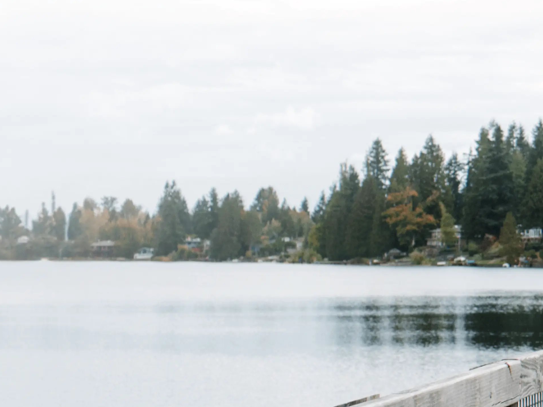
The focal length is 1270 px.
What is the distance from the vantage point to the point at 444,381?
3.71 m

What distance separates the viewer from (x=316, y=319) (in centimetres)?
6273

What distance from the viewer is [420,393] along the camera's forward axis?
340cm

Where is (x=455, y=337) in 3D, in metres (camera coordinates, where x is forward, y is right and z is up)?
(49.77, 7.21, -5.26)

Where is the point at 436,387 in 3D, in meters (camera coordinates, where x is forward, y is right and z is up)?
(3.57, 0.47, -0.52)

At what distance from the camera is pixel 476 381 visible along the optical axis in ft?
12.8

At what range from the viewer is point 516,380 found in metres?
4.31

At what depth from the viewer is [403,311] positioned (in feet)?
222

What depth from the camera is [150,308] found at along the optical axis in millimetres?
74679

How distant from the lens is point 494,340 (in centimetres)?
4756

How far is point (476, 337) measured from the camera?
4935 centimetres

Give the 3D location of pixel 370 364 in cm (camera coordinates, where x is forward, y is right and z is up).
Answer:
(4012, 315, -509)
